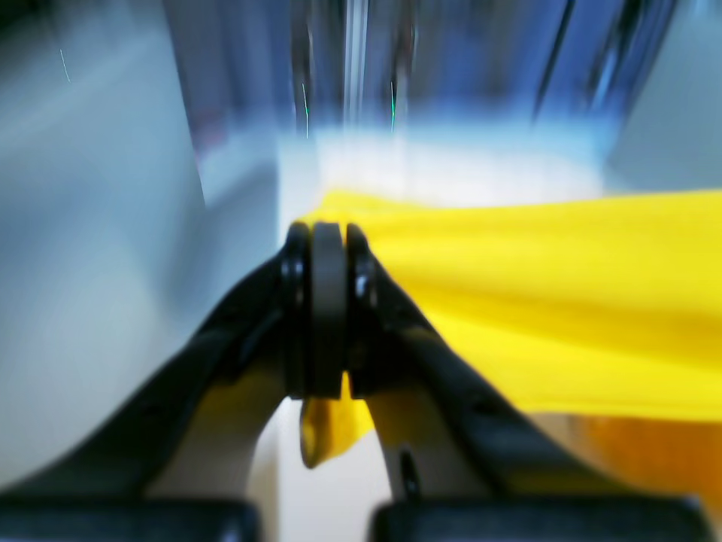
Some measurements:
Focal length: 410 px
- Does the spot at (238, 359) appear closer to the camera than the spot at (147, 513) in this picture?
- Nope
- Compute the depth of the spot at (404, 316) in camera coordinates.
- 3.4 inches
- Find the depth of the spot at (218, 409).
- 2.6 inches
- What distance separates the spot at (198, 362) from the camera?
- 2.7 inches
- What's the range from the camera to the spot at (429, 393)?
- 2.7 inches
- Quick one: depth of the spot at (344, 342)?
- 3.9 inches
